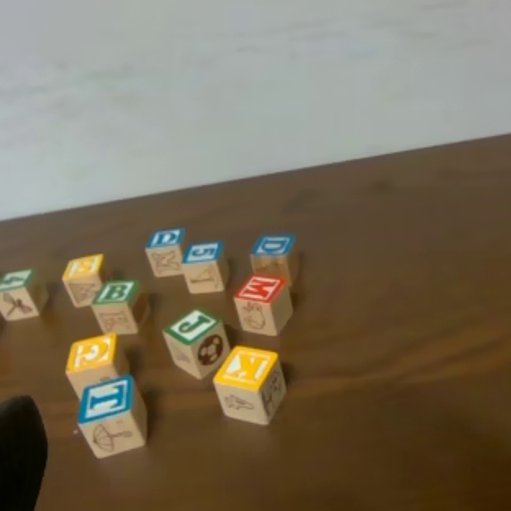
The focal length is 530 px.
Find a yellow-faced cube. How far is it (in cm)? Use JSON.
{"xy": [85, 272], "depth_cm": 43.3}
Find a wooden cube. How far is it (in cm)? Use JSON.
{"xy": [112, 418], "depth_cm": 29.3}
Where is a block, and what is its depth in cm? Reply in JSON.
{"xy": [249, 377], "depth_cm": 30.2}
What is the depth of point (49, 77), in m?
0.55
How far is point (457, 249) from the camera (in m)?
0.43
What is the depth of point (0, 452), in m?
0.08
